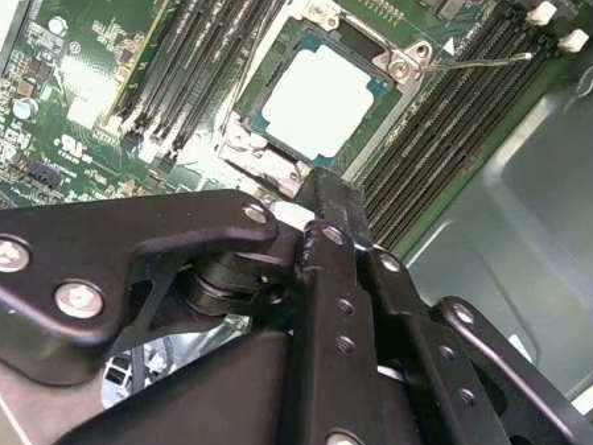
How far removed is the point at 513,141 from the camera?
10.50 inches

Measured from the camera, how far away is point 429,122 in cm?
26.4

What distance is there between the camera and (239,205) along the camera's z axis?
11.2 centimetres

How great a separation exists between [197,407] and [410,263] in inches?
9.44

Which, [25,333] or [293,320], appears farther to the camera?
[293,320]

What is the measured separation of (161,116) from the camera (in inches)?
10.17

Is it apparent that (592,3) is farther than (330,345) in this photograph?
Yes

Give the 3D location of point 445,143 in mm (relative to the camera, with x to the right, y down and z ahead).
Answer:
(75, -40, 265)

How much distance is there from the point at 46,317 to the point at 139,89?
0.681 ft

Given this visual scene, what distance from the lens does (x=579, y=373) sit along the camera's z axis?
0.517ft

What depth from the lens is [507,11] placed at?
0.229 metres

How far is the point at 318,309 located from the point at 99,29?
0.694ft

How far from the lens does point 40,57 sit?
0.249 m

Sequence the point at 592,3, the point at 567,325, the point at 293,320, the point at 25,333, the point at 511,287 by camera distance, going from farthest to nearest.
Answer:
the point at 592,3 → the point at 511,287 → the point at 567,325 → the point at 293,320 → the point at 25,333

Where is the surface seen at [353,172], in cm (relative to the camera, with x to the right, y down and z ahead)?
(3.0, -2.6, 27.5)

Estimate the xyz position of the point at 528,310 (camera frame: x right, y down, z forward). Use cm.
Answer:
(8.8, 3.3, 19.6)

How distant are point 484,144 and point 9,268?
0.811 feet

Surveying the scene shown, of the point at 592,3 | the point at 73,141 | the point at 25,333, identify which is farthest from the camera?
the point at 73,141

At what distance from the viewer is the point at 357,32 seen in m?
0.244

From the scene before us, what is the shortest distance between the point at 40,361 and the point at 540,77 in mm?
257

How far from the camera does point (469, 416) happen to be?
80 mm

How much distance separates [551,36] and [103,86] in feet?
0.689
